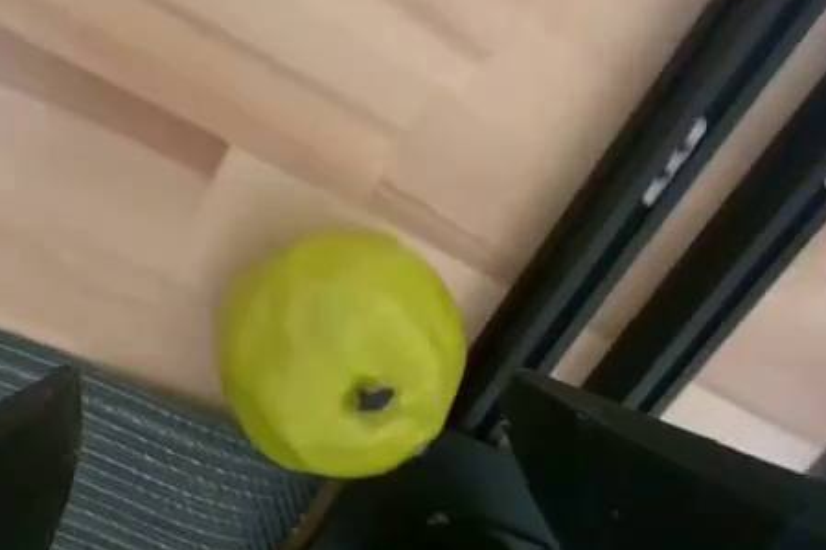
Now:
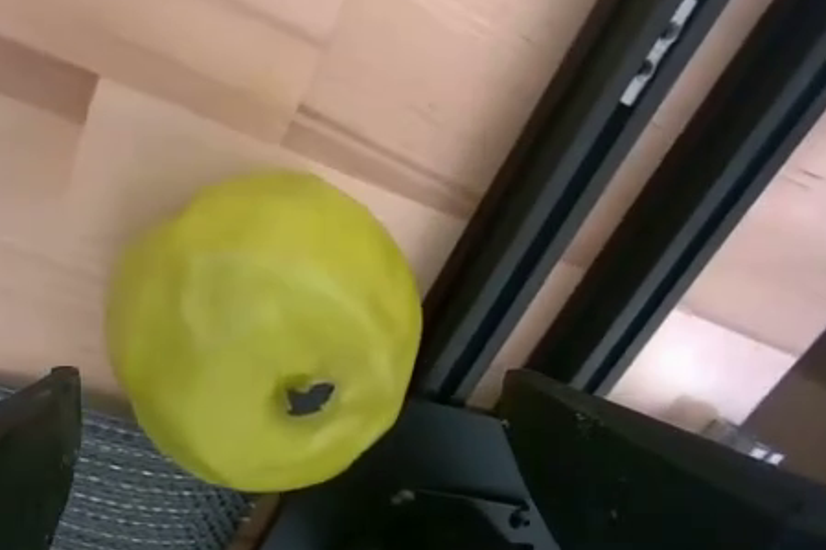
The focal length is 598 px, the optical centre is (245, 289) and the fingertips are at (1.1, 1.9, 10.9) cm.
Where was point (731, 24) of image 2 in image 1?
[740, 149]
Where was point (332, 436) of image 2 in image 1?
[390, 432]
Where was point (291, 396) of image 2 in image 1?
[361, 394]
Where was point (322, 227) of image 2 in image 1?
[396, 270]
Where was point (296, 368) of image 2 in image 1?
[367, 373]
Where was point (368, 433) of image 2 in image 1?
[417, 437]
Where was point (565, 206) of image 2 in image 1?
[593, 281]
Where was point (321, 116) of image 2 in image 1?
[397, 190]
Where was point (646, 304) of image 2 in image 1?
[665, 373]
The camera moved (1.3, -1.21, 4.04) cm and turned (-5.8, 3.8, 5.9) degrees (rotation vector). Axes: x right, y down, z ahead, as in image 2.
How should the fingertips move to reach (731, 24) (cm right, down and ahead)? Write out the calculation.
In image 1: (740, 149)
Lens distortion: small
Corrected for the turn = (740, 149) rotated by (5.8, -3.8, -5.9) degrees = (672, 44)
Shift in x = 672 - 731 = -59 px
Pixels from centre = 672 - 245 = 427 px
Depth = (focal length * move right - pixels from centre * move ahead) / shift = (598 * 1.3 - 427 * 4.04) / (-59) = (777.4 - 1725.08) / (-59) = -947.68 / (-59) = 16.1 cm
Right of the camera ≈ 13.2 cm
Down from the camera ≈ -7.3 cm
Offset = (right, down, depth) - fingertips = (13.2, -7.3, 16.1) - (1.1, 1.9, 10.9) = (12.1, -9.2, 5.2) cm
Between the fingers? no
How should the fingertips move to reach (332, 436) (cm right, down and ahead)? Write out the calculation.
In image 1: (390, 432)
Lens distortion: small
Corrected for the turn = (390, 432) rotated by (5.8, -3.8, -5.9) degrees = (357, 355)
Shift in y = 355 - 436 = -81 px
Pixels from centre = 355 - 289 = 66 px
Depth = (focal length * move down - pixels from centre * move ahead) / shift = (598 * (-1.21) - 66 * 4.04) / (-81) = (-723.58 - 266.64) / (-81) = -990.22 / (-81) = 12.2 cm
Right of the camera = (x - centre x) * depth / focal length = (332 - 245) * 12.2 / 598 = 1.8 cm
Down from the camera = (y - centre y) * depth / focal length = (436 - 289) * 12.2 / 598 = 3.0 cm
Offset = (right, down, depth) - fingertips = (1.8, 3.0, 12.2) - (1.1, 1.9, 10.9) = (0.7, 1.1, 1.3) cm
Between the fingers? maybe
